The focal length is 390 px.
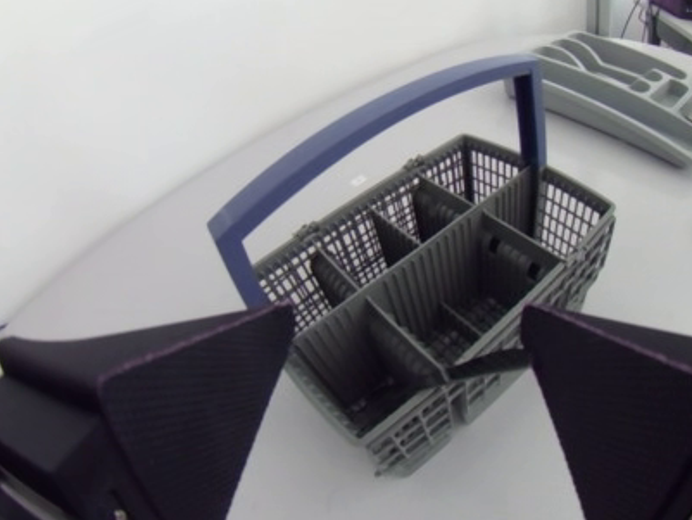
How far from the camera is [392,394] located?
0.912 feet

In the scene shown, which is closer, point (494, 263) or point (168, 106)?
point (494, 263)

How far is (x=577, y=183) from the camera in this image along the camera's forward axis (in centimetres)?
23.4

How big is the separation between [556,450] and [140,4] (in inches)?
29.23

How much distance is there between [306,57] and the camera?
2.144ft

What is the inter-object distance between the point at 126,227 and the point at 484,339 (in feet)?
2.076

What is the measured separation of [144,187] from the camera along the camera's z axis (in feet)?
2.045

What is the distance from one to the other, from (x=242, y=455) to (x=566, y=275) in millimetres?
201

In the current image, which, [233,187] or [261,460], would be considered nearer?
[261,460]

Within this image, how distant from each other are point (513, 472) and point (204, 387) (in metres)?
0.249

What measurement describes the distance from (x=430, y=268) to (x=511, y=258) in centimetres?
5.6

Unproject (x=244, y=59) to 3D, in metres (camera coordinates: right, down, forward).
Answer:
(-0.187, -0.336, 0.596)

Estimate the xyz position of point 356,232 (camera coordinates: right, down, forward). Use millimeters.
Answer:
(8, -21, 298)

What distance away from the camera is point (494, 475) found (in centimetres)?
23.3

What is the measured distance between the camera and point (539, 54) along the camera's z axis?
0.563m

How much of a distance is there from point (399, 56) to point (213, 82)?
1.310ft

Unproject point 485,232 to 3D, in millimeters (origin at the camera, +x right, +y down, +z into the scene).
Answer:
(97, -19, 260)

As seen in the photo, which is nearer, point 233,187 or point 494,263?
point 494,263

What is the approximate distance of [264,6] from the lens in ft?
1.828

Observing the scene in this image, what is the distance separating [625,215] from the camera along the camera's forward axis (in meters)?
0.341

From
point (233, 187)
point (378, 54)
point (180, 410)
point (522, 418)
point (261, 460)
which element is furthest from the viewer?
point (378, 54)

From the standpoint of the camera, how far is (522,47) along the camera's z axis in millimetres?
706

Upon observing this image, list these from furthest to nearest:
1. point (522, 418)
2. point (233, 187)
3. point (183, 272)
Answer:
point (233, 187), point (183, 272), point (522, 418)
